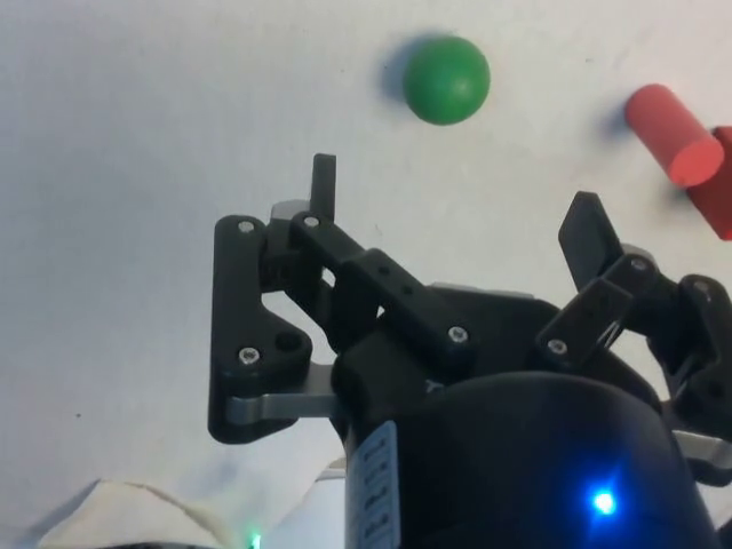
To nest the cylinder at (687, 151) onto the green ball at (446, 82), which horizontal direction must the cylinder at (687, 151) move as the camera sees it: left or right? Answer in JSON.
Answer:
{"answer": "left"}
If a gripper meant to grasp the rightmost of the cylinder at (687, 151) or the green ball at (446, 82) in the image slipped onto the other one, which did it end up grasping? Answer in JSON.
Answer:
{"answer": "the green ball"}
